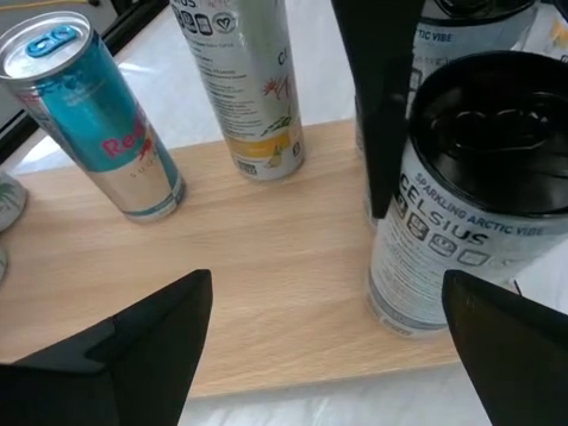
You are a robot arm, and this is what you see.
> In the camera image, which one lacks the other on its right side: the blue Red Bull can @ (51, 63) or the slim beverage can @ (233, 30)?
the slim beverage can
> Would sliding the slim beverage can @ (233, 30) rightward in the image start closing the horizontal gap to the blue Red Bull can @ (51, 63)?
no
